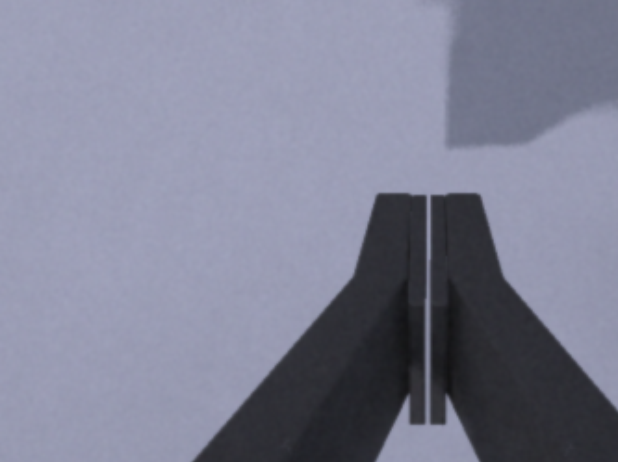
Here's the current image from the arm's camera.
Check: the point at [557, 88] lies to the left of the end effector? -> no
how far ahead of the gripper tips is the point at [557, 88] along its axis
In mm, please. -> 46 millimeters from the fingertips.
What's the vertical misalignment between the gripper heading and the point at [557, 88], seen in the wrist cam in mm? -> Around 13 millimeters up, I think.
